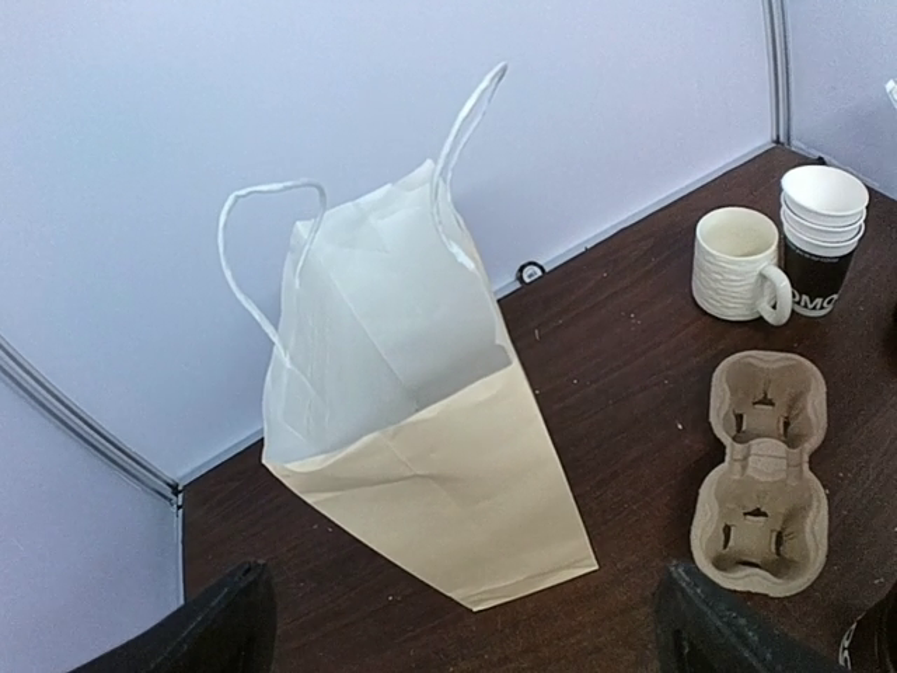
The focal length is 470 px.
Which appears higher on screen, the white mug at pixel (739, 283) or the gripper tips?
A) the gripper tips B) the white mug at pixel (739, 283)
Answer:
B
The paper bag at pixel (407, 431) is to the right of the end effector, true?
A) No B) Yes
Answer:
A
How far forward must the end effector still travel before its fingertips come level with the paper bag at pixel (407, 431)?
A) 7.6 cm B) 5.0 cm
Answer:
A
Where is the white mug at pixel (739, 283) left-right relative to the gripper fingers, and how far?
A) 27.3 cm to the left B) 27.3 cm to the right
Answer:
B
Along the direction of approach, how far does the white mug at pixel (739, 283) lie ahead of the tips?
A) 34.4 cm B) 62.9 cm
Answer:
A
